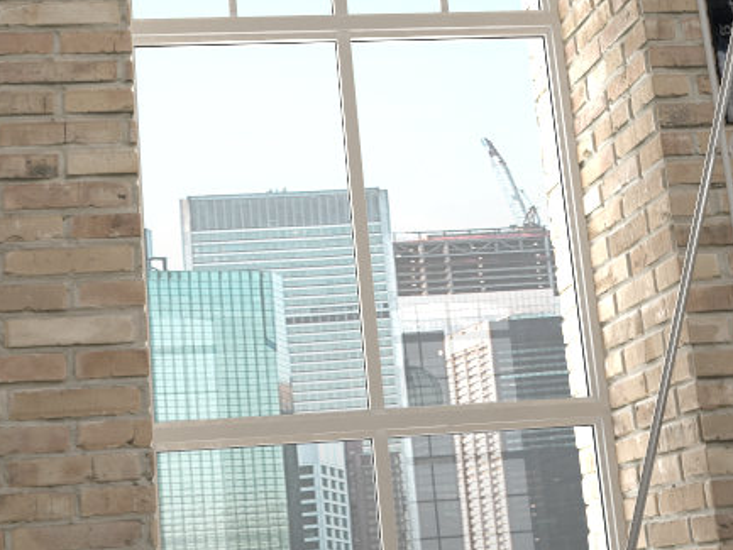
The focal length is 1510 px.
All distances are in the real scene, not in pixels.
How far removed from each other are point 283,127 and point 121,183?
95cm

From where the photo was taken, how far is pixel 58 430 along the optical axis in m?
3.71

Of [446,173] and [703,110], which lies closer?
[703,110]

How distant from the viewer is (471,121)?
485cm

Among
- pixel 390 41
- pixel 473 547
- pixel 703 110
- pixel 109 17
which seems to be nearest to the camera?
pixel 109 17

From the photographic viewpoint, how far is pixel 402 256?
471 centimetres

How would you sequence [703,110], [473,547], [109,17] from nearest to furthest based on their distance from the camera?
[109,17] → [703,110] → [473,547]

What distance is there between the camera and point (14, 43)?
154 inches

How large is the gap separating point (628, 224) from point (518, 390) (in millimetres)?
627

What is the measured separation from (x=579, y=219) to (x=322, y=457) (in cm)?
111

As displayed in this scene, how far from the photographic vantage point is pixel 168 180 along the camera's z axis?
4622mm

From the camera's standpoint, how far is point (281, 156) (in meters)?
4.71

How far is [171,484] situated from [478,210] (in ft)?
4.22

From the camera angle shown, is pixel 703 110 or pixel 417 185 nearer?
pixel 703 110

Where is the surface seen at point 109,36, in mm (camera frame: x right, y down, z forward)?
(-684, -634, 3957)

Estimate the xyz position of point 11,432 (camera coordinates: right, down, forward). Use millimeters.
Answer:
(-877, 388, 3691)

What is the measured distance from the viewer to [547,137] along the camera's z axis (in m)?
4.89

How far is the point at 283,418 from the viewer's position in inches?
177

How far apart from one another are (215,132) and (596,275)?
4.14 ft

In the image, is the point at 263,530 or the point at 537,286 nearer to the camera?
the point at 263,530

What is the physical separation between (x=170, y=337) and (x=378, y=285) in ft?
2.18

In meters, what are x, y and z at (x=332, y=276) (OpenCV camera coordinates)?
(-0.11, 0.00, 4.65)

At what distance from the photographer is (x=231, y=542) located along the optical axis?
4.42 m
